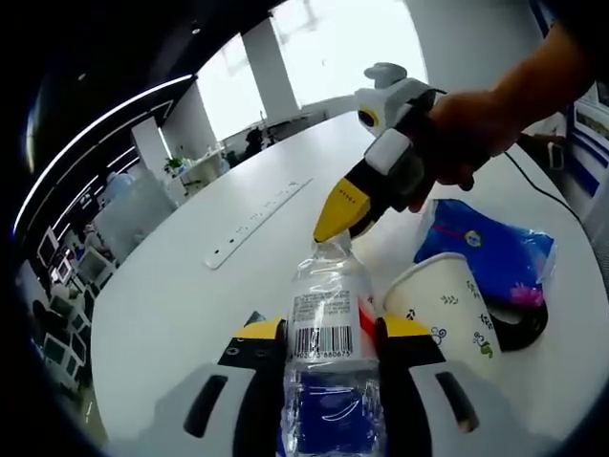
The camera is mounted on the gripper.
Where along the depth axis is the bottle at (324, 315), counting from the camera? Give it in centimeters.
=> 8.9 cm or so.
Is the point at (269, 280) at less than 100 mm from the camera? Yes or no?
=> No
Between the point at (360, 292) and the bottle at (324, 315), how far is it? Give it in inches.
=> About 0.9 in, straight-line.
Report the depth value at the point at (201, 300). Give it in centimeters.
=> Around 24.3 cm.
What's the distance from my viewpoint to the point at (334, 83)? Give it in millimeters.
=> The point at (334, 83) sits about 2032 mm away.
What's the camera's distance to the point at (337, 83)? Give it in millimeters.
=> Looks like 2007 mm.
